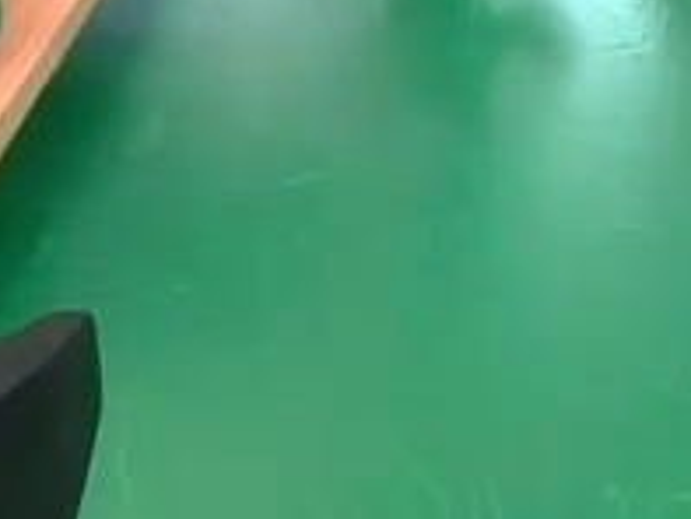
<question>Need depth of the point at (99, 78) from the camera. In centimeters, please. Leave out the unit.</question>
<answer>42.7</answer>
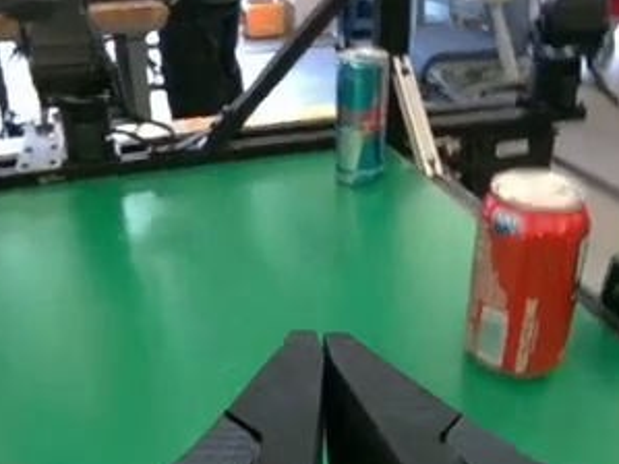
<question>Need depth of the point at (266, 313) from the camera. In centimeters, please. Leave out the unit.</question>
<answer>51.5</answer>
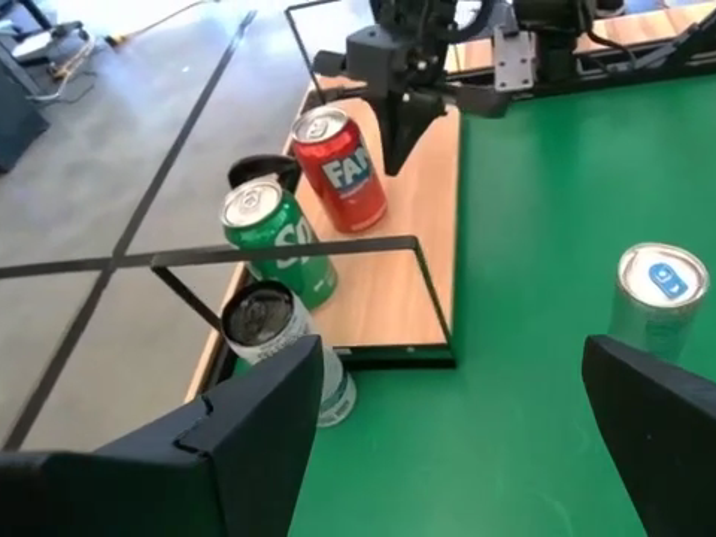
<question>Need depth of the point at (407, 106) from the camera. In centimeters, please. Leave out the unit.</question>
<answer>44.7</answer>
